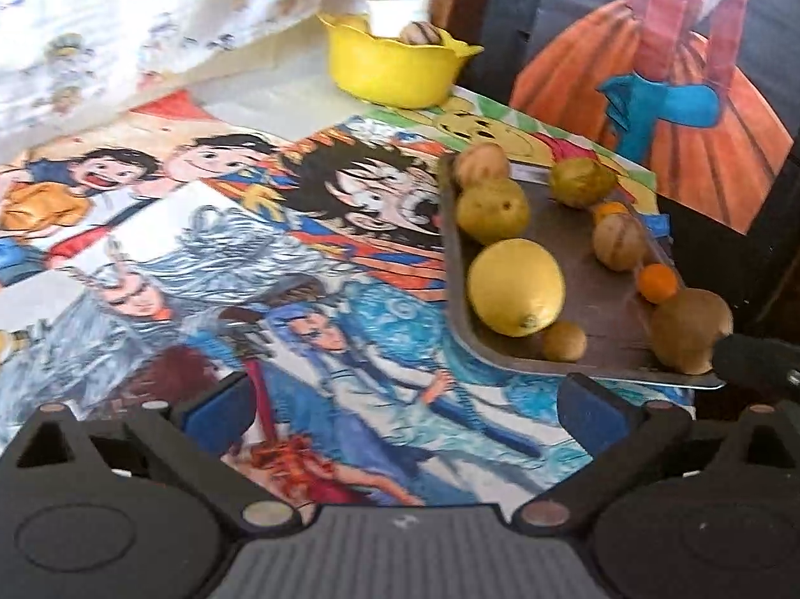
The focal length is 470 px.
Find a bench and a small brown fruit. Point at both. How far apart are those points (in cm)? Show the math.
Bench: pixel (274, 88), depth ≈ 56.8 cm
Small brown fruit: pixel (562, 341), depth ≈ 25.3 cm
Difference across the image ≈ 37.5 cm
Depth difference = 56.8 − 25.3 = 31.5 cm
Distance = √(difference across the image² + depth difference²) = √(37.5² + 31.5²) = 49.0 cm
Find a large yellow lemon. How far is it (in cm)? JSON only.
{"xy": [516, 286], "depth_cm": 25.3}
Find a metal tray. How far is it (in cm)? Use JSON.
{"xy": [606, 322], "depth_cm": 30.3}
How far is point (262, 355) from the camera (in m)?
0.210
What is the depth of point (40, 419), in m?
0.070
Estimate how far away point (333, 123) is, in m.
0.506
